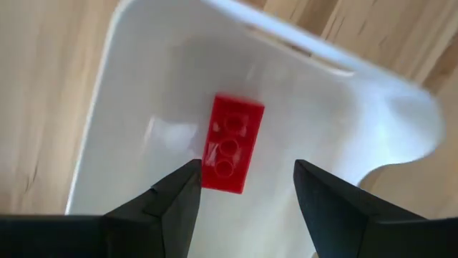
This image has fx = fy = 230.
Up or down, and how much, to bring the fingers in line with the white tray near x=353, y=121 in the wrist camera picture?
Up: 0.4 centimeters.
From the jaws, how far left or right is the white tray near x=353, y=121?
A. right: 8.0 centimeters
B. left: 8.0 centimeters
A. right: 8.0 centimeters
Give me the in-plane correction for aiming the gripper at the red block near x=237, y=112.
Left: 0.6 centimeters, up: 1.7 centimeters.
How far is it, along the gripper's heading, from the fingertips to the red block near x=237, y=112?
A. 9.9 centimeters
B. 6.7 centimeters
C. 3.0 centimeters
D. 4.5 centimeters
D. 4.5 centimeters
Along the gripper's pointing direction, how far is the fingertip plane from the white tray near x=353, y=121?
A. 6.5 centimeters
B. 9.8 centimeters
A. 6.5 centimeters
